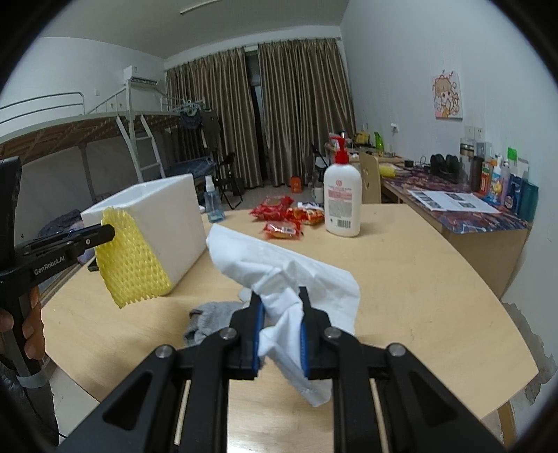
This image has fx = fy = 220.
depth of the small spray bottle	553 millimetres
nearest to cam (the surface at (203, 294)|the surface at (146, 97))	The surface at (203, 294)
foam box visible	True
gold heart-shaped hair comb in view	False
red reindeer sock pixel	Not visible
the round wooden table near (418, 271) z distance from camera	296 millimetres
